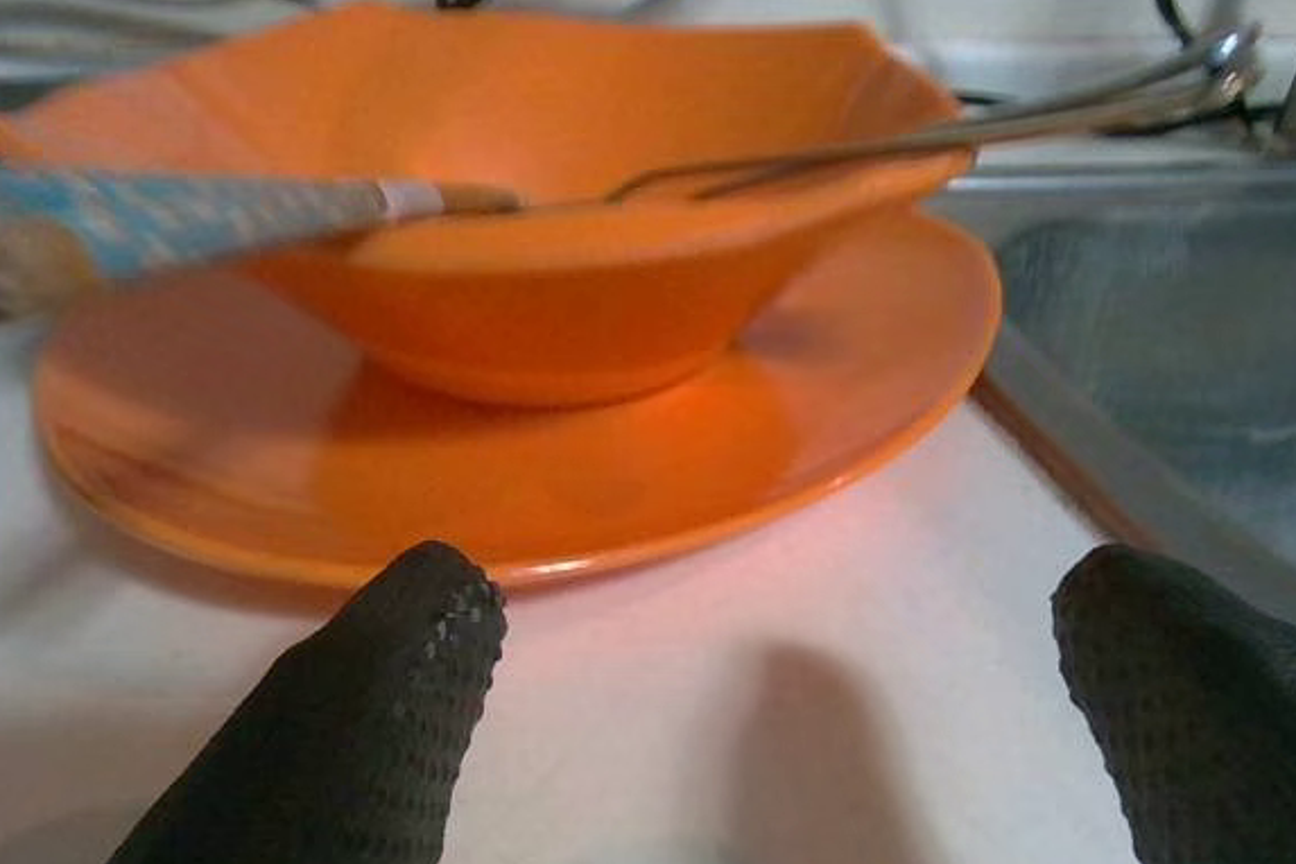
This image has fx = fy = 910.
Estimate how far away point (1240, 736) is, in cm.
6.9
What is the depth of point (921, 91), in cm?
21.7
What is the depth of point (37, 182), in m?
0.065
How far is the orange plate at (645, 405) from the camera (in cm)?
17.7
